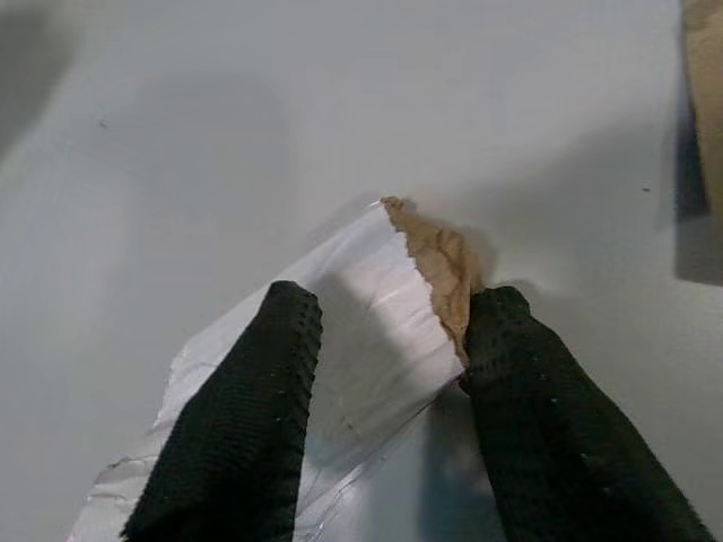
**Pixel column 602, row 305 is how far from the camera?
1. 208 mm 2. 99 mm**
2. 99 mm

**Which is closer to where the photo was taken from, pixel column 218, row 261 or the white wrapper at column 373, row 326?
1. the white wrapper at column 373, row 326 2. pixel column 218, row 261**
1. the white wrapper at column 373, row 326

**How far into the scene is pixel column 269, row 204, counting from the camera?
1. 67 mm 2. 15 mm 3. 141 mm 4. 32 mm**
3. 141 mm

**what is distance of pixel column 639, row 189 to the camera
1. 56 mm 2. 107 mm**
2. 107 mm

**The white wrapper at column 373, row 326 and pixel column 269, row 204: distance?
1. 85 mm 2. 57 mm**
2. 57 mm

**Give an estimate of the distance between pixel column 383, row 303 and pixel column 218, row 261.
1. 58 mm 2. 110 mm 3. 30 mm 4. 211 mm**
1. 58 mm

